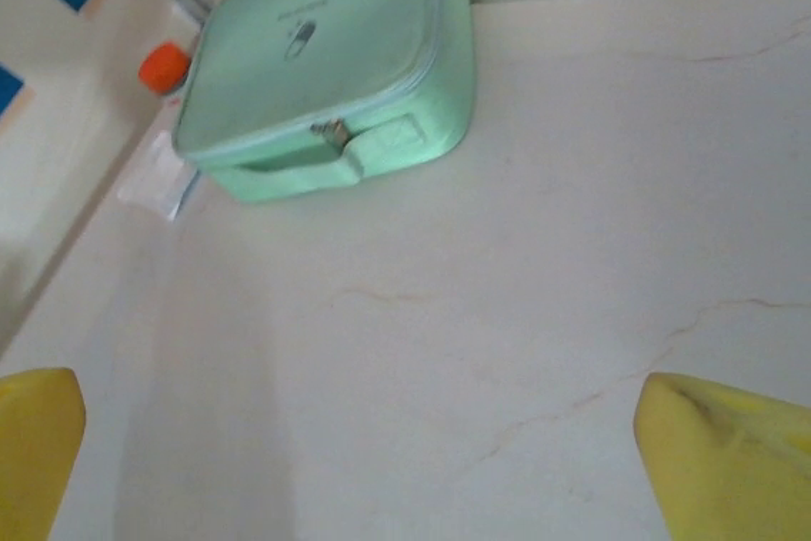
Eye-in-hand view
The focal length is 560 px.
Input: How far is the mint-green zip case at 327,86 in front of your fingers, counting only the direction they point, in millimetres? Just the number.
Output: 346
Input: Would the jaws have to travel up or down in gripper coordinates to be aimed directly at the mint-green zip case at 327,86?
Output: down
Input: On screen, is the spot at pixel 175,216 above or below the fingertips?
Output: above
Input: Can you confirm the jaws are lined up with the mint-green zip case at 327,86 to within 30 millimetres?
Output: no
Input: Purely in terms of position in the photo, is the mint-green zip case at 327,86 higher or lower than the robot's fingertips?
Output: higher
